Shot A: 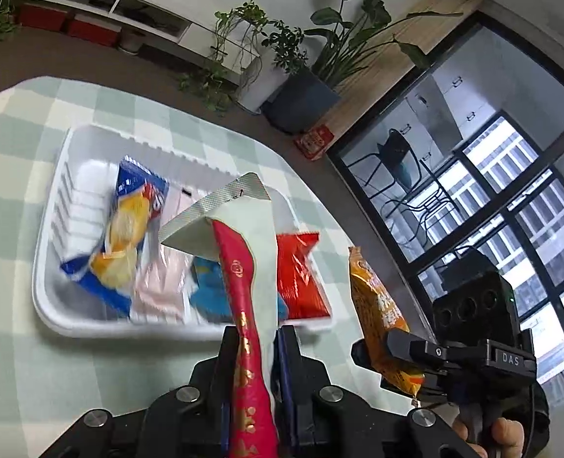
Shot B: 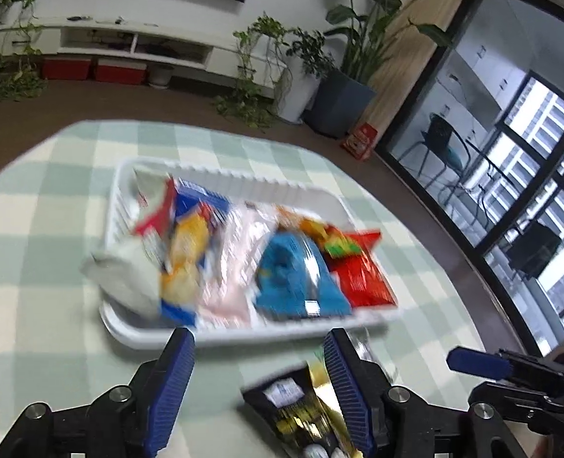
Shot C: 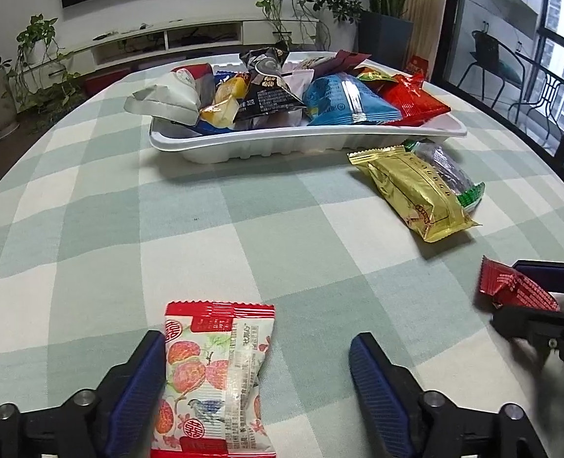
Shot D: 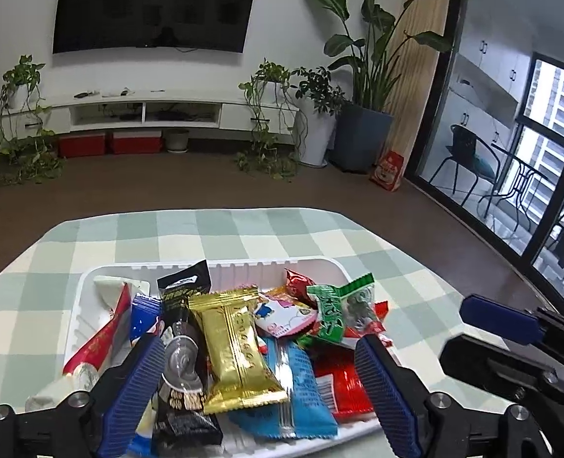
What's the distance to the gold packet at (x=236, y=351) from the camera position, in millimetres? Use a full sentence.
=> From the viewpoint of this photo, the gold packet at (x=236, y=351) is 201 mm away.
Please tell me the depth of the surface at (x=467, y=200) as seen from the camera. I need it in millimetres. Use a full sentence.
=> The camera is separated from the surface at (x=467, y=200) by 2635 mm.
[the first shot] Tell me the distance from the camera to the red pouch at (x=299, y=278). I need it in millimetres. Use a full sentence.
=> The z-distance from the camera to the red pouch at (x=299, y=278) is 301 mm.
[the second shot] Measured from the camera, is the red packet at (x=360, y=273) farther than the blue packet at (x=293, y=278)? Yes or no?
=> Yes
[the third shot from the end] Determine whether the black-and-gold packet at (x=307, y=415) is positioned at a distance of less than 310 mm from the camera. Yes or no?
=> Yes
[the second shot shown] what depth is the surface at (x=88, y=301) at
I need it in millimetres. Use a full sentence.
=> From the lens, the surface at (x=88, y=301) is about 188 mm away.
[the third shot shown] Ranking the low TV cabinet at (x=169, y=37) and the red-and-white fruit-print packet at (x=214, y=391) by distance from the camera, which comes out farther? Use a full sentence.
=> Ranking the low TV cabinet at (x=169, y=37) and the red-and-white fruit-print packet at (x=214, y=391) by depth, the farther comes out as the low TV cabinet.
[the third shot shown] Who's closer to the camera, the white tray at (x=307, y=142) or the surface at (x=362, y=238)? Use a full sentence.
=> Between the white tray at (x=307, y=142) and the surface at (x=362, y=238), the lens is nearest to the surface at (x=362, y=238).
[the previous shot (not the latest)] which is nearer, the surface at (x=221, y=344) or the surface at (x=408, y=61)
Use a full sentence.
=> For the surface at (x=221, y=344) versus the surface at (x=408, y=61), closer to the camera is the surface at (x=221, y=344).
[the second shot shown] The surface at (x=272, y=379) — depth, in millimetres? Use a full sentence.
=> Seen from the camera, the surface at (x=272, y=379) lies at a depth of 198 mm.
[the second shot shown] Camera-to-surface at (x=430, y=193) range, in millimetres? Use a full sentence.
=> The range from the camera to the surface at (x=430, y=193) is 2778 mm.
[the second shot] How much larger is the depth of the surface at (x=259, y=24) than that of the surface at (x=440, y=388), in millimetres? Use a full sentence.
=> The depth of the surface at (x=259, y=24) exceeds that of the surface at (x=440, y=388) by 1599 mm.
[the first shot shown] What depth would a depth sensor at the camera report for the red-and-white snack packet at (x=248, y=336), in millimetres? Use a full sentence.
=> The red-and-white snack packet at (x=248, y=336) is at a depth of 100 mm.
